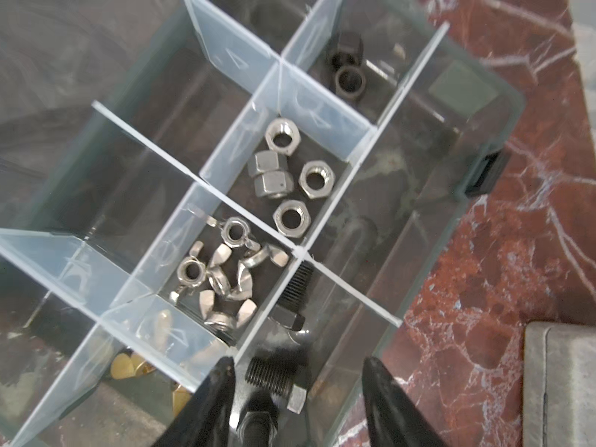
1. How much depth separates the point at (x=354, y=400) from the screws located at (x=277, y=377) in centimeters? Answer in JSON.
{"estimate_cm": 2.9}
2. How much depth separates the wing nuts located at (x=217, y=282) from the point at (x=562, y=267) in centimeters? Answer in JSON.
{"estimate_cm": 3.7}
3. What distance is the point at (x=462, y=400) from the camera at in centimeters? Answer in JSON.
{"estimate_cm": 18.7}
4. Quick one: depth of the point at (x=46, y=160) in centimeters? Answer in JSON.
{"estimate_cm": 17.5}
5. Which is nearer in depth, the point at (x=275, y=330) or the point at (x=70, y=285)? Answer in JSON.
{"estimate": "point at (x=70, y=285)"}
